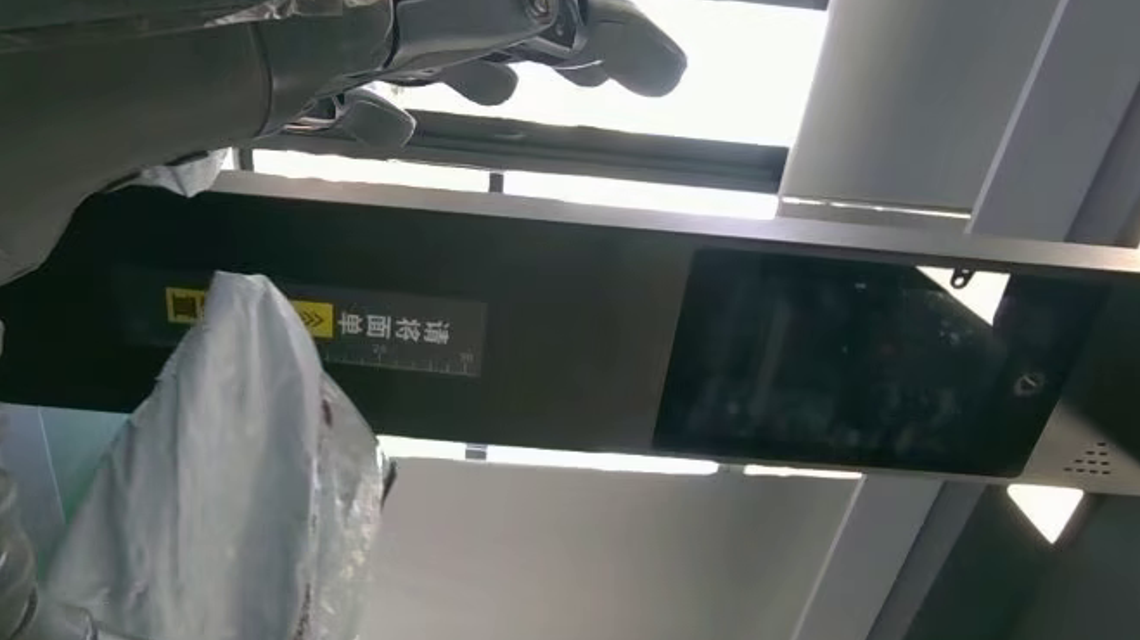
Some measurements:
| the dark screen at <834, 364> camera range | 43 cm |
